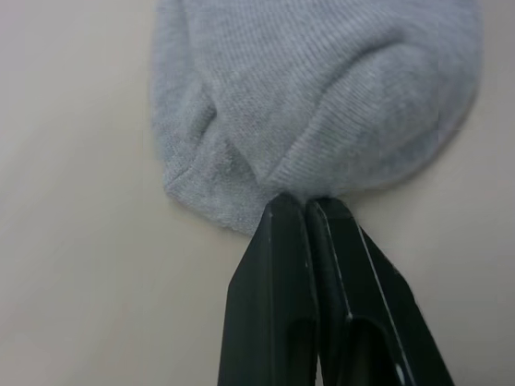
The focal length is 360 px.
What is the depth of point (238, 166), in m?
0.10
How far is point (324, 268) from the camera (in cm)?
6.5
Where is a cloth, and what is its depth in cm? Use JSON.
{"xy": [315, 73], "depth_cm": 7.8}
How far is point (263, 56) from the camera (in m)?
0.08
